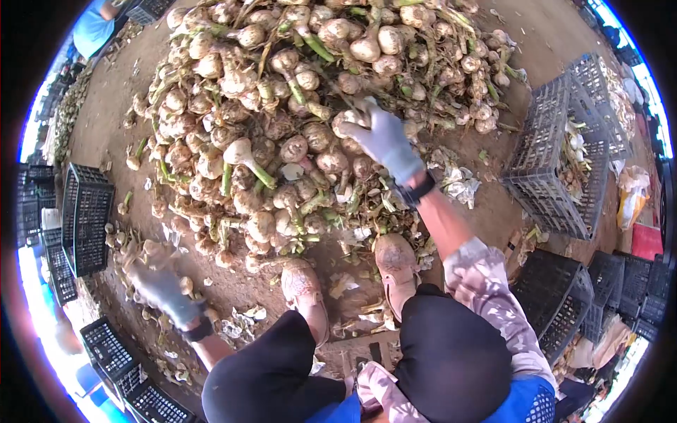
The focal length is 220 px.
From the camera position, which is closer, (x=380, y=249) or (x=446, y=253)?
(x=446, y=253)

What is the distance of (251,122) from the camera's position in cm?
34.1

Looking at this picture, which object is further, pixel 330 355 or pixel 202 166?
pixel 330 355

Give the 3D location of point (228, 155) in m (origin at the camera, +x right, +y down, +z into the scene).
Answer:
(-0.199, -0.096, 0.310)

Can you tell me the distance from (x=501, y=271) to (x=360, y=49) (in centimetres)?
41.9

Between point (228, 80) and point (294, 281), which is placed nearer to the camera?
point (228, 80)

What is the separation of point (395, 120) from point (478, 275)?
252 mm

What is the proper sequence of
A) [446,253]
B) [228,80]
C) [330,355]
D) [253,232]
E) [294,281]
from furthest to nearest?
[330,355]
[294,281]
[253,232]
[446,253]
[228,80]

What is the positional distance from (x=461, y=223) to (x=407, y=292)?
0.252 metres

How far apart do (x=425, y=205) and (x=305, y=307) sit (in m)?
0.349

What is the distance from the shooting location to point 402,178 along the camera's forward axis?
11.99 inches

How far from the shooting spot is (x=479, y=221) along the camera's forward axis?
529 mm

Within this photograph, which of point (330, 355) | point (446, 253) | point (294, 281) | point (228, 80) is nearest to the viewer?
point (228, 80)

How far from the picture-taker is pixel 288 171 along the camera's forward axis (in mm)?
398

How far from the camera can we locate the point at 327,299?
526 millimetres

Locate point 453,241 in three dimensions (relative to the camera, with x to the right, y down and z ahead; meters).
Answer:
(0.156, 0.041, 0.295)

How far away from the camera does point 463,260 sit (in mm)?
285

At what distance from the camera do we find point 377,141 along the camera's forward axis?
0.984ft

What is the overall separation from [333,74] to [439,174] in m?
0.356

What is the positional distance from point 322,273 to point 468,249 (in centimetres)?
35.2

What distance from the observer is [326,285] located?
1.714 feet

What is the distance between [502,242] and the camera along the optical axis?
0.535 m

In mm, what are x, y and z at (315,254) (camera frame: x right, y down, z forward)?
(-80, 100, 517)
